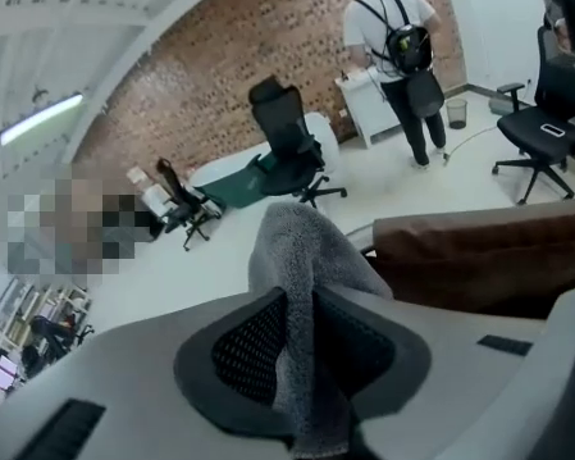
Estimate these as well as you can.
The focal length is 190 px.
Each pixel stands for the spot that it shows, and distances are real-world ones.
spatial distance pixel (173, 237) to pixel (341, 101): 11.0 feet
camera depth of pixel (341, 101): 6.7 feet
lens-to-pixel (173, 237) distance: 10.2 feet
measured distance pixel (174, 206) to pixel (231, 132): 4.3 feet
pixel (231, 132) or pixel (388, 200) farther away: pixel (231, 132)
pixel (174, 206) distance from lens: 8.3 feet
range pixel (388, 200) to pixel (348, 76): 5.2 feet
